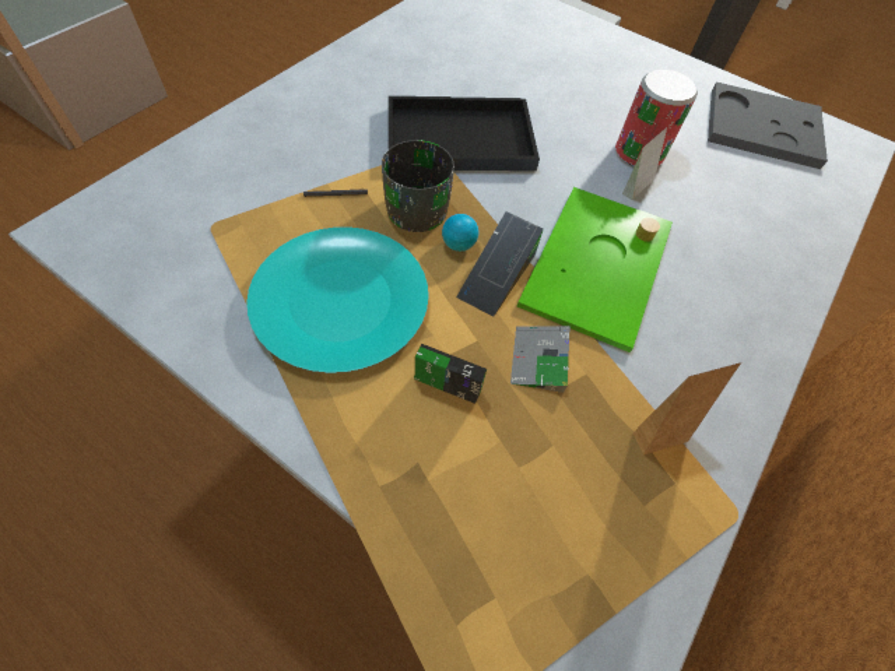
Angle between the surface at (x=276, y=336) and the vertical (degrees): 79 degrees
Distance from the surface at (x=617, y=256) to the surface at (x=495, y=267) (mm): 164 mm
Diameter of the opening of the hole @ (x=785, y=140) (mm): 38 mm
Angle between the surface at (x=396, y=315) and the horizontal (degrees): 18 degrees
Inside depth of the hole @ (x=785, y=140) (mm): 3 mm
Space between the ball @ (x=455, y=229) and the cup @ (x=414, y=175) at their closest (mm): 15 mm
